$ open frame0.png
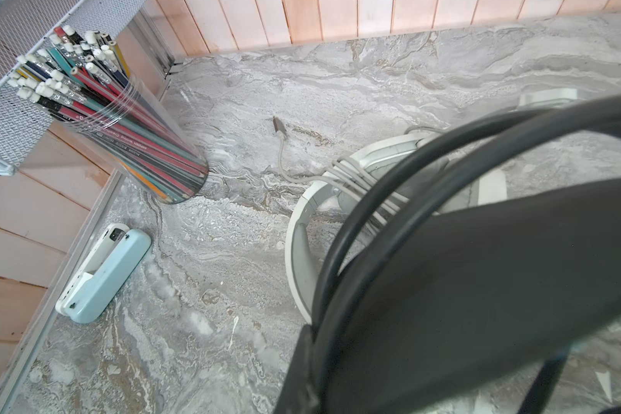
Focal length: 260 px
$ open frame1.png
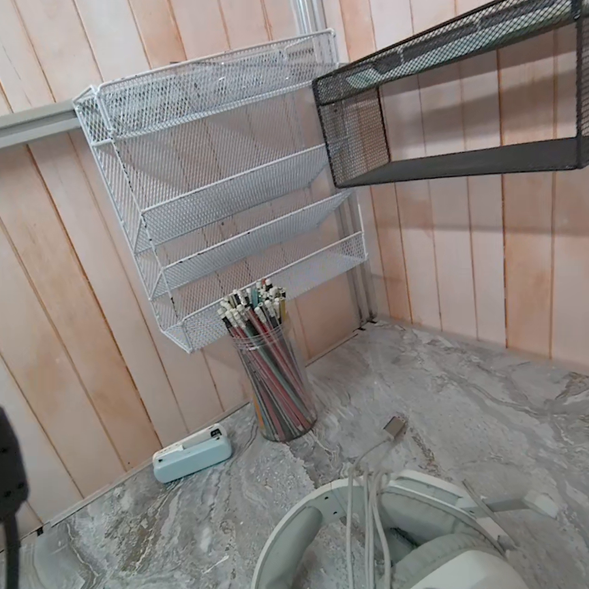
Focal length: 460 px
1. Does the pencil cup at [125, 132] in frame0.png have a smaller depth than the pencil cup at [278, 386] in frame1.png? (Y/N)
Y
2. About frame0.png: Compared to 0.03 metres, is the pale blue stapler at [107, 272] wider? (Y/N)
Y
